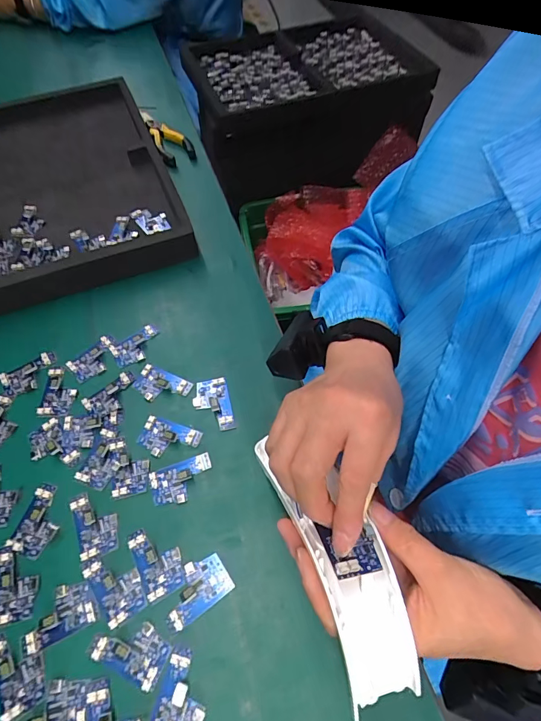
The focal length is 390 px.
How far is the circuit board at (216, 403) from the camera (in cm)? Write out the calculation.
Endpoints: (210, 379), (221, 431)
Physical span ≈ 5.5 cm
Span in pixels = √((221 − 210)² + (431 − 379)²) = 53 px
Distance = focal length × physical span / span in pixels = 390 × 5.5 / 53 = 40.5 cm
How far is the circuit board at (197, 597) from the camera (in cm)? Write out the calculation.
Endpoints: (167, 621), (229, 574)
Physical span ≈ 6.3 cm
Span in pixels = √((229 − 167)² + (621 − 574)²) = 78 px
Distance = focal length × physical span / span in pixels = 390 × 6.3 / 78 = 31.5 cm
